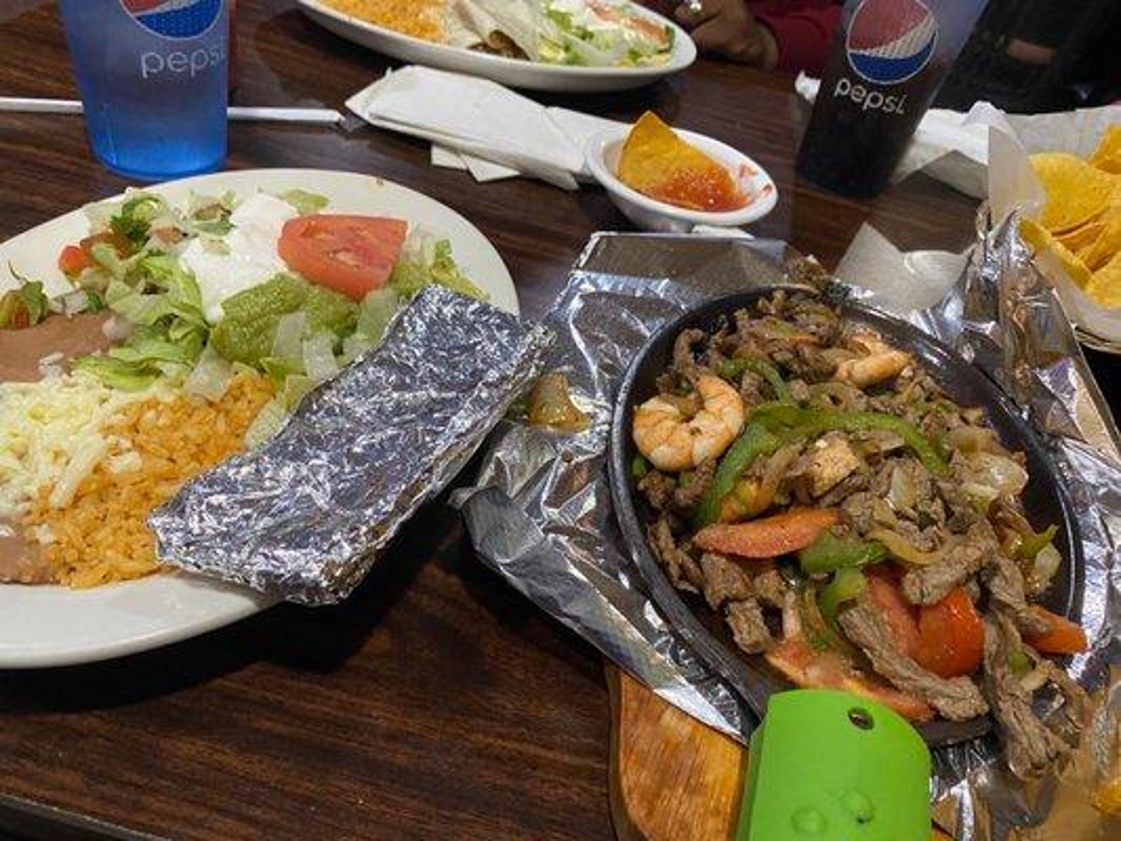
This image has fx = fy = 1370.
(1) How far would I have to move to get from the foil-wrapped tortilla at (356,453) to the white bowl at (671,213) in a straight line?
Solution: 0.28 meters.
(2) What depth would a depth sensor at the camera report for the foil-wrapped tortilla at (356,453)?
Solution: 0.51 meters.
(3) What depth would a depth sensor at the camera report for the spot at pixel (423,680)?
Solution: 0.51 meters.
